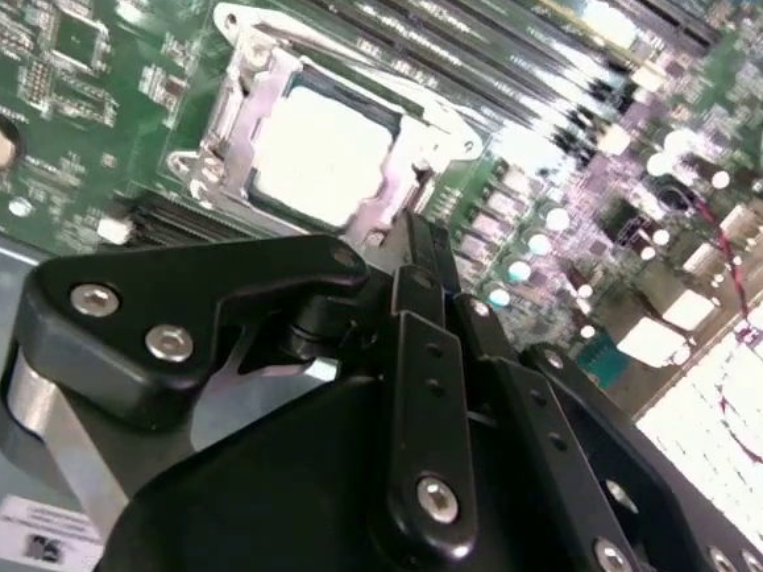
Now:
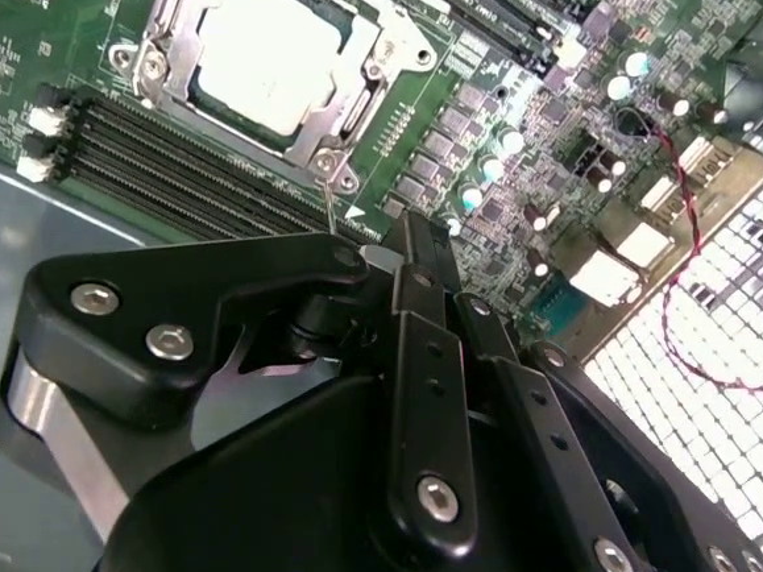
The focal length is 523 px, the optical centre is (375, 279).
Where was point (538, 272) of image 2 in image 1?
[584, 333]
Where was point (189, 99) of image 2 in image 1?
[245, 198]
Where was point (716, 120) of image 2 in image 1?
[755, 188]
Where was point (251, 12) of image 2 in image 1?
[304, 119]
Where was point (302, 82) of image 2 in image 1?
[353, 177]
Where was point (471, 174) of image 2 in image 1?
[515, 246]
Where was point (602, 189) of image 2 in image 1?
[645, 256]
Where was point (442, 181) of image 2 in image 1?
[487, 254]
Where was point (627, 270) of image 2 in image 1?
[674, 333]
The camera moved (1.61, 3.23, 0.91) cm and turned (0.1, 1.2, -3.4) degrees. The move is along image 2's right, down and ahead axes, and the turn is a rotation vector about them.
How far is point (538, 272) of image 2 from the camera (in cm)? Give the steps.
Same point in image 1: (584, 333)
Lens distortion: small
Without the rotation = (584, 333) rotated by (-0.1, -1.2, 3.4) degrees = (568, 345)
Shift in y = 345 - 272 = 73 px
Pixels from centre = 345 - 279 = 66 px
Depth = (focal length × move down - pixels from centre × move ahead) / shift = (523 × 3.23 - 66 × 0.91) / 73 = (1689.29 - 60.06) / 73 = 1629.23 / 73 = 22.3 cm
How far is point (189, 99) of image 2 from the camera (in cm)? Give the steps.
Same point in image 1: (245, 198)
Lens distortion: small
Without the rotation = (245, 198) rotated by (-0.1, -1.2, 3.4) degrees = (238, 191)
Shift in y = 191 - 99 = 92 px
Pixels from centre = 191 - 279 = -88 px
Depth = (focal length × move down - pixels from centre × move ahead) / shift = (523 × 3.23 - (-88) × 0.91) / 92 = (1689.29 - (-80.08)) / 92 = 1769.37 / 92 = 19.2 cm
